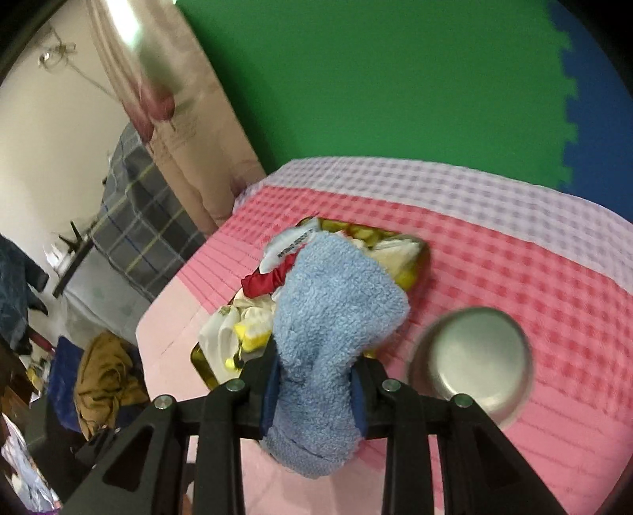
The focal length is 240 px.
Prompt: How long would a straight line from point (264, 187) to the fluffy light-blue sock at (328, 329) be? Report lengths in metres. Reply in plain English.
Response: The 3D distance between point (264, 187) and the fluffy light-blue sock at (328, 329) comes to 0.536 metres.

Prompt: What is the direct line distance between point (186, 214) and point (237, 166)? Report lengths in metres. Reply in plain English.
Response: Measured point to point, point (186, 214) and point (237, 166) are 0.336 metres apart.

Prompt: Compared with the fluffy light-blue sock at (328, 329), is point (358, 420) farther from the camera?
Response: no

